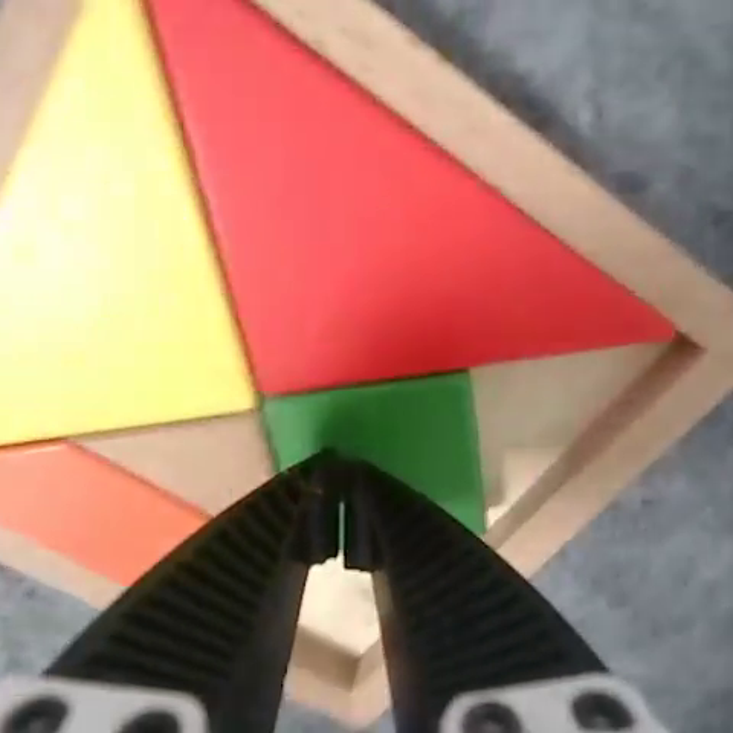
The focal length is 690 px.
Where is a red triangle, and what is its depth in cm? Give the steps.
Pixel: (364, 229)
Endpoints: (254, 373), (430, 143)
Span in pixels = √((430 - 254)² + (373 - 143)²) = 290 px
Actual span ≈ 4.8 cm
Distance from the camera = focal length · actual span / span in pixels = 690 · 4.8 / 290 = 11.4 cm
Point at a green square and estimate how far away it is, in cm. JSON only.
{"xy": [393, 437], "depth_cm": 12.4}
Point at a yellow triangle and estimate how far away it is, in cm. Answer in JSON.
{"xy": [89, 274], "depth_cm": 11.2}
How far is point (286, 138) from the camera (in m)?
0.102
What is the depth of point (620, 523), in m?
0.143
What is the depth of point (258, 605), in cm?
9.2
